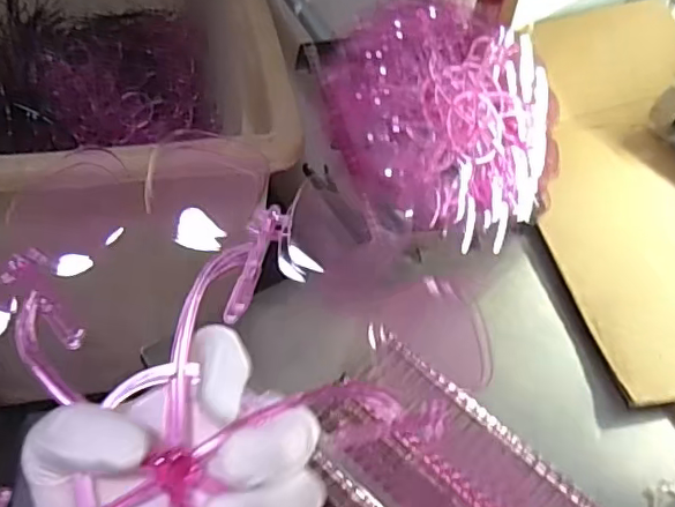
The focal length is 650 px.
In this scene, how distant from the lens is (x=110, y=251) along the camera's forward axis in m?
0.960

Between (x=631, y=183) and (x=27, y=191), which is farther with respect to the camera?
(x=631, y=183)

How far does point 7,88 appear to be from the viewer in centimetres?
131.4

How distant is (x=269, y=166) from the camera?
0.887m

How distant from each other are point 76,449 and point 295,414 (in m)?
0.090

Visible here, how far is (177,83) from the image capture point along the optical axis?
1.580 metres

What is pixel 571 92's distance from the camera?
3.811ft

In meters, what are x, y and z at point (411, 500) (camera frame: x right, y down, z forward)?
(0.066, 0.232, 0.623)

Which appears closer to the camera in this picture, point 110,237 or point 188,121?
point 110,237

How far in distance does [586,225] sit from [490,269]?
14.6cm

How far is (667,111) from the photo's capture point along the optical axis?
987 millimetres

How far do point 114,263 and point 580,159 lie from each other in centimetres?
70.3

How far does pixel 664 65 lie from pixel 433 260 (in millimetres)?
616

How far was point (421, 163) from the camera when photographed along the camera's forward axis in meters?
0.785

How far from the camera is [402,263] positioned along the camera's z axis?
2.781 ft

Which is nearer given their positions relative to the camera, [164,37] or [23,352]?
[23,352]

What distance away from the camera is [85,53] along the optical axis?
141.9cm

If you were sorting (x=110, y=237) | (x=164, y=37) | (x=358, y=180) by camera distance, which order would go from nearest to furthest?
1. (x=358, y=180)
2. (x=110, y=237)
3. (x=164, y=37)

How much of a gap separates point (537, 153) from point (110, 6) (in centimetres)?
141.8

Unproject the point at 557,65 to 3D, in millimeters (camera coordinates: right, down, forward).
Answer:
(364, -315, 1143)

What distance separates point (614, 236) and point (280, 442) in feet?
2.528

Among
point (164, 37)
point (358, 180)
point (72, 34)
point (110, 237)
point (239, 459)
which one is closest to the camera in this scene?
point (239, 459)

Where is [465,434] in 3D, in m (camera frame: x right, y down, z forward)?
(0.118, 0.172, 0.634)
